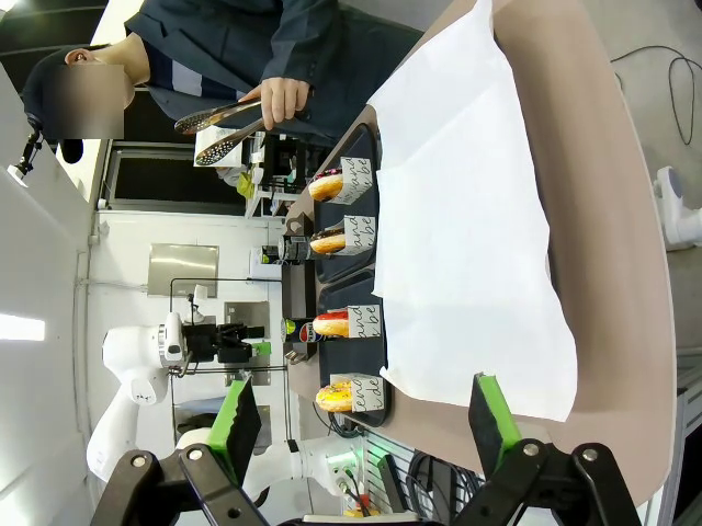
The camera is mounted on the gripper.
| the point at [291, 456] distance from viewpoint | 103.6 cm |
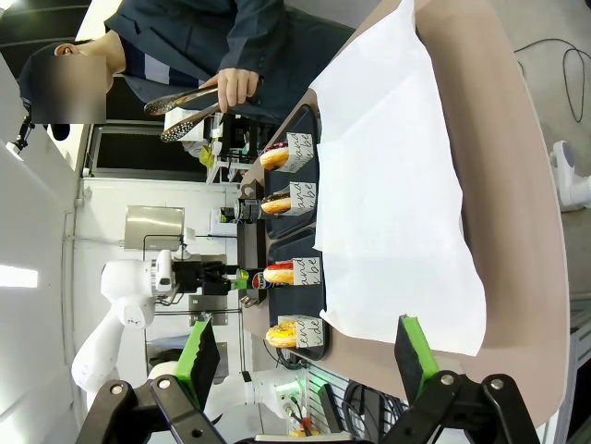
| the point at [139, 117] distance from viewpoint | 398.0 cm |
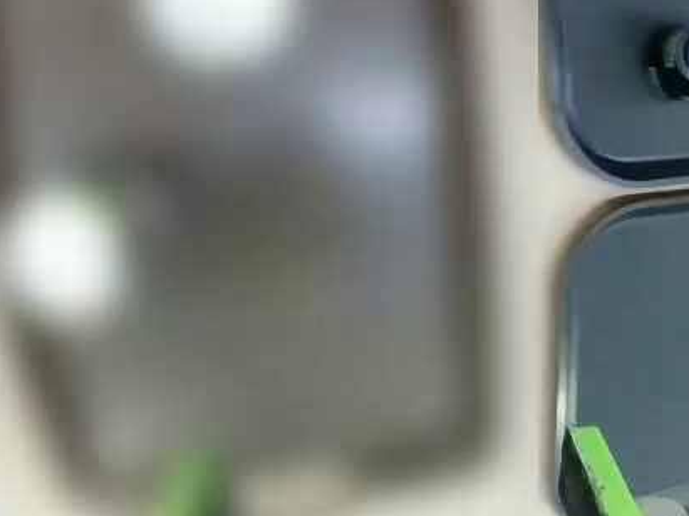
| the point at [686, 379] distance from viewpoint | 40.1 cm |
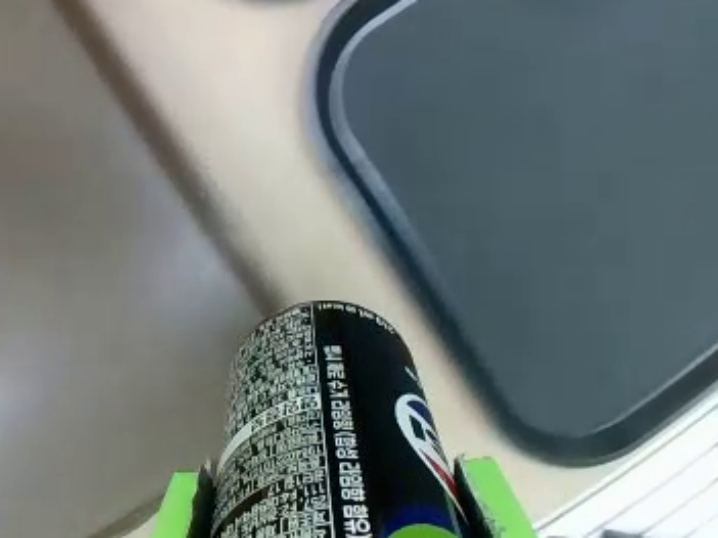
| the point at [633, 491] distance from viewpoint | 55.3 cm |
